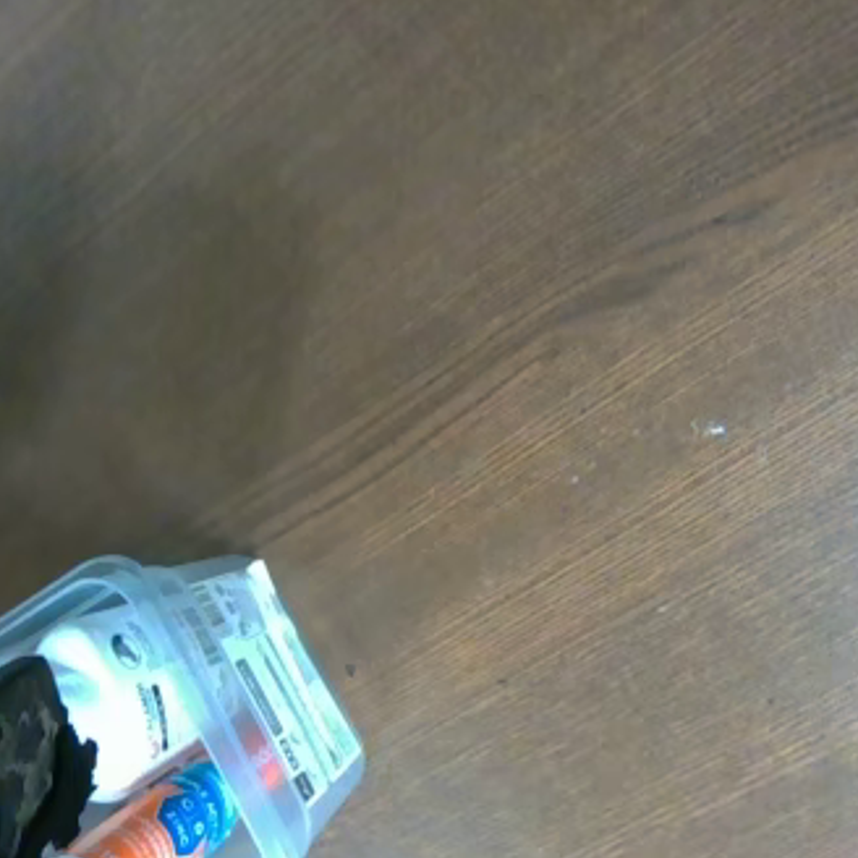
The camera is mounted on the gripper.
**How much does the wrist need to advance for the fingertips to be even with the white bottle in centimeters? Answer in a sentence.**
Counting only the direction the gripper points, the white bottle is ahead of the jaw tips by 14.6 cm.

**The white bottle, left or right of the fingertips, and how much in centimeters? Answer in a sentence.**
With respect to the gripper tips, the lateral displacement of the white bottle is 12.0 cm left.

